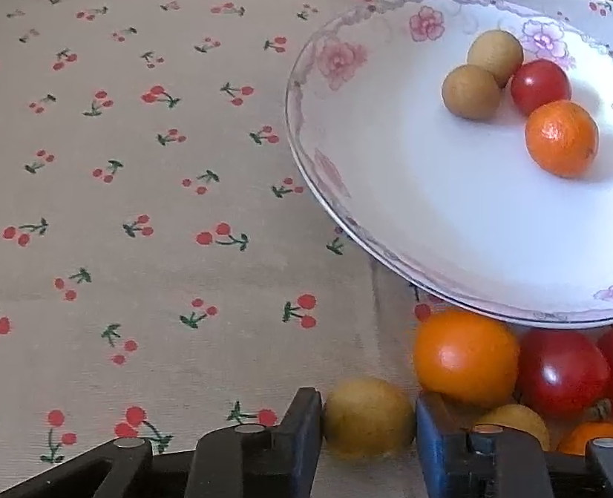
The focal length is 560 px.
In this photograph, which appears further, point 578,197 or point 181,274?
point 578,197

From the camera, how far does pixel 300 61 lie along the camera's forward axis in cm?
21.5

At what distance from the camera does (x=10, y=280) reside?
0.622 feet

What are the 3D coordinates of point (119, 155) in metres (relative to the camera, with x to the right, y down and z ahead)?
(-0.081, -0.040, 0.227)

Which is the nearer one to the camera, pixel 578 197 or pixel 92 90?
pixel 578 197

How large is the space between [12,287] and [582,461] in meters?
0.192

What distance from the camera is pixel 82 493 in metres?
0.083

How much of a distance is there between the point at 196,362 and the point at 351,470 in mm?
62

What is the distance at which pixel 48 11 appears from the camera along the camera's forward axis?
285 millimetres

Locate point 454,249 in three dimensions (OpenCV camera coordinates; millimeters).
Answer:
(55, 0, 203)

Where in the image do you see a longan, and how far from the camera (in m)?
(370, 416), 0.144 m

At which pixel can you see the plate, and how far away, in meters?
[450,234], 0.208 meters

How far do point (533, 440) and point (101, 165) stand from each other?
0.196m

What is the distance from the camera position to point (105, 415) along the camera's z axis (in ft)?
0.551

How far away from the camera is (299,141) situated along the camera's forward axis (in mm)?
192

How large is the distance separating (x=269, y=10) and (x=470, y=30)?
0.110 metres

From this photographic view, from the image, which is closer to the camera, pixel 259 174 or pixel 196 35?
pixel 259 174

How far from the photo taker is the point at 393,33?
250 mm

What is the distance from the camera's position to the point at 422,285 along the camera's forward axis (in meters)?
0.163
